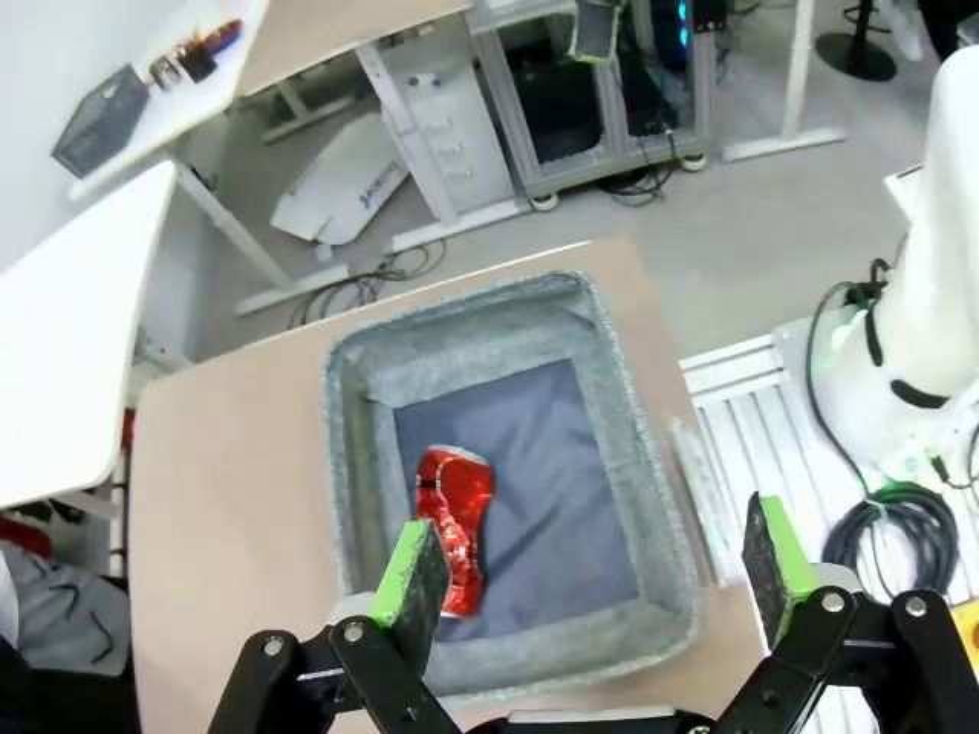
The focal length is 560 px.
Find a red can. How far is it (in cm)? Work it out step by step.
Position in the image: (455, 509)
Edge pixels: (455, 447), (455, 615)
Apparent size = 615 - 447 = 168 px
Physical size ≈ 12.4 cm
Depth = focal length * physical size / apparent size = 560 * 12.4 / 168 = 41.3 cm
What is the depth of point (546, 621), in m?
0.381
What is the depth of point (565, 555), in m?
0.401
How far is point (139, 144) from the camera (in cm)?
110.5
